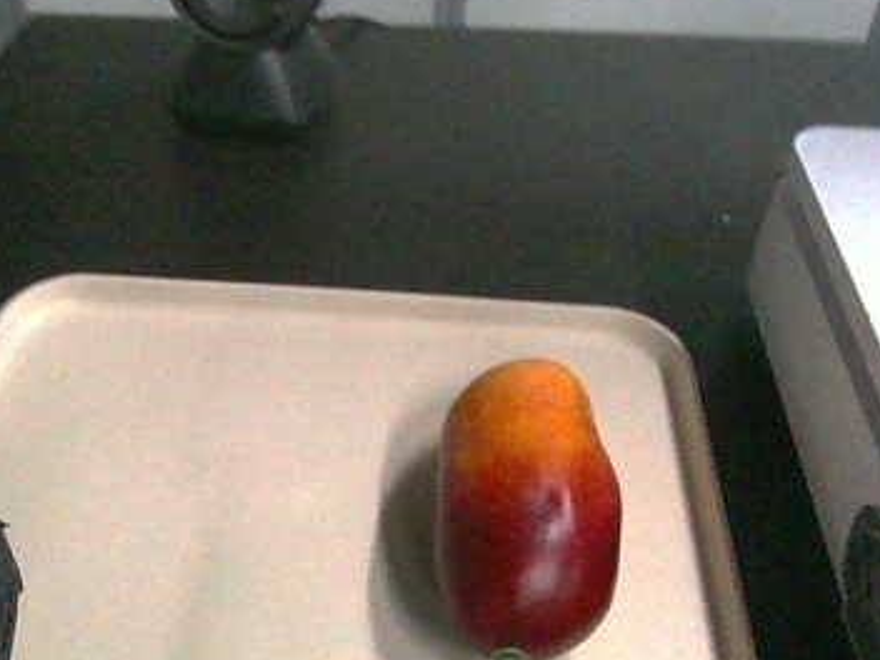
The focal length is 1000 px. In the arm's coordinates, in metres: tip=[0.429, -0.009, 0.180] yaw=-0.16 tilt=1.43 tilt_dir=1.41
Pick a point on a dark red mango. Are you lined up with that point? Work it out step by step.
Dark red mango: at (528, 511)
Going straight down, the gripper lands: below the picture
Gap right in the picture ≈ 0.052 m
Gap up in the picture ≈ 0.143 m
Picture right, in the arm's axes = (cos(yaw), sin(yaw)) = (cos(-0.16), sin(-0.16)) = (0.987, -0.159)
Picture up, in the arm's axes = (-sin(yaw), cos(yaw)) = (0.159, 0.987)
Move = gap right × picture right + gap up × picture up = 0.052 × (0.987, -0.159) + 0.143 × (0.159, 0.987) = (0.074, 0.133) m
Goal = tip + move = (0.429, -0.009) + (0.074, 0.133) = (0.503, 0.124) m
Length of the move = √(0.074² + 0.133²) = 0.152 m
Lined up (within 0.02 m)? 0.152 ≥ 0.02, so no
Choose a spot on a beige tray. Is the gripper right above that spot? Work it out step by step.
Beige tray: at (188, 476)
Going straight down, the gripper lands: below the picture
Gap right in the picture ≈ -0.064 m
Gap up in the picture ≈ 0.210 m
Picture right, in the arm's axes = (cos(yaw), sin(yaw)) = (cos(-0.16), sin(-0.16)) = (0.987, -0.159)
Picture up, in the arm's axes = (-sin(yaw), cos(yaw)) = (0.159, 0.987)
Move = gap right × picture right + gap up × picture up = -0.064 × (0.987, -0.159) + 0.210 × (0.159, 0.987) = (-0.030, 0.217) m
Goal = tip + move = (0.429, -0.009) + (-0.030, 0.217) = (0.399, 0.208) m
Length of the move = √((-0.030)² + 0.217²) = 0.219 m
Lined up (within 0.02 m)? 0.219 ≥ 0.02, so no
